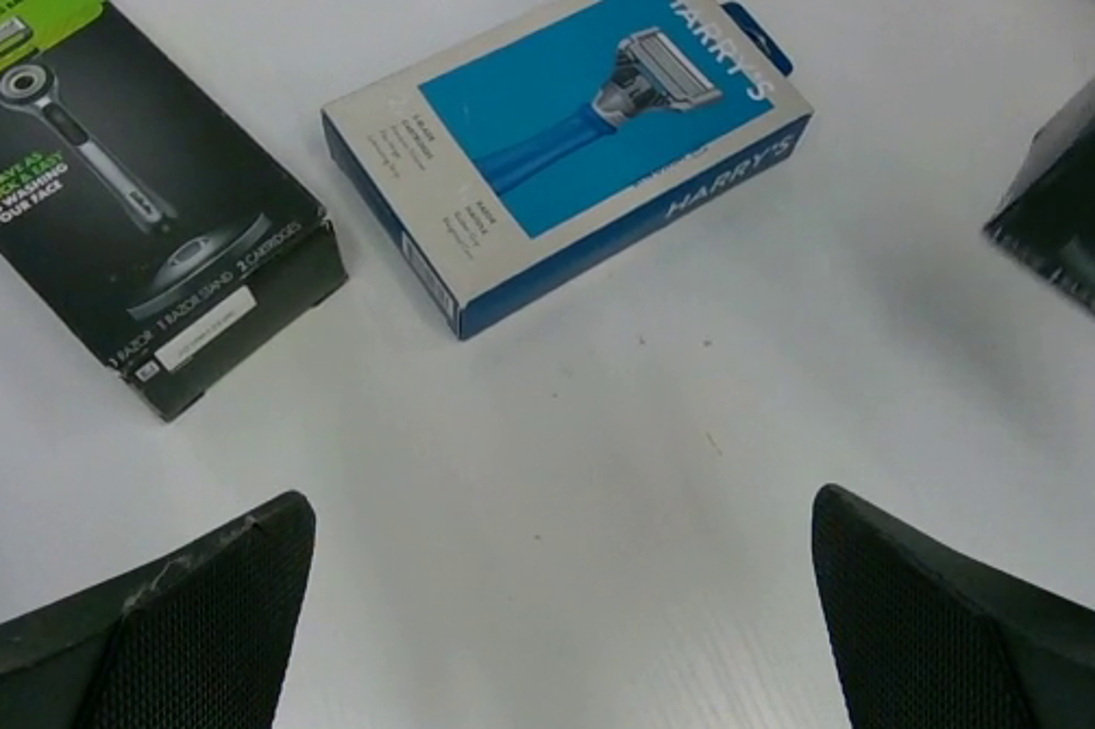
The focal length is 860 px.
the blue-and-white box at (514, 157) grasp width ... 11.4 cm
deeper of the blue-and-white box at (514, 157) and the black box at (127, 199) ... the blue-and-white box
